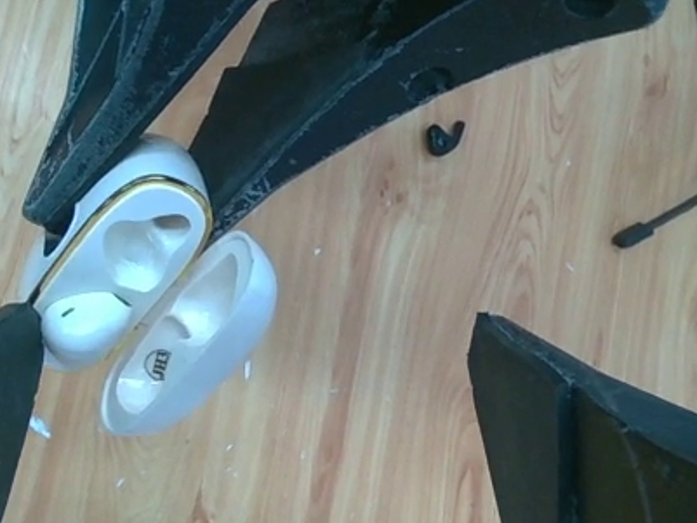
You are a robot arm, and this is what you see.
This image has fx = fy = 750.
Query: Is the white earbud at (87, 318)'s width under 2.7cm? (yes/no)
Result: yes
